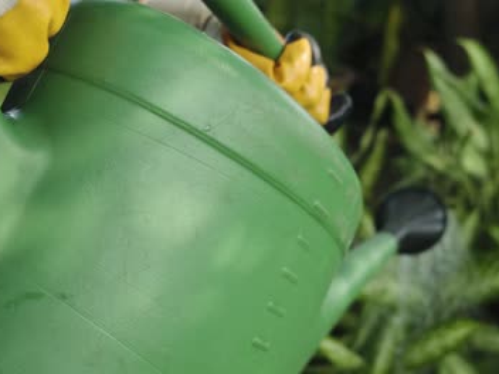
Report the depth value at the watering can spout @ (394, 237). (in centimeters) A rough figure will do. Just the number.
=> 123
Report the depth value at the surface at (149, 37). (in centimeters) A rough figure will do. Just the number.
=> 89
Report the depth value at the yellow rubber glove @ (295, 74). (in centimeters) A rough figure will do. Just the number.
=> 100
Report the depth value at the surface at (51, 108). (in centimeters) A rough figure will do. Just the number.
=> 88
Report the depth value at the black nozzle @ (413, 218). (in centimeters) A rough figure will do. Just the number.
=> 127
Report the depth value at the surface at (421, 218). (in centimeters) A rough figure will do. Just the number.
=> 127
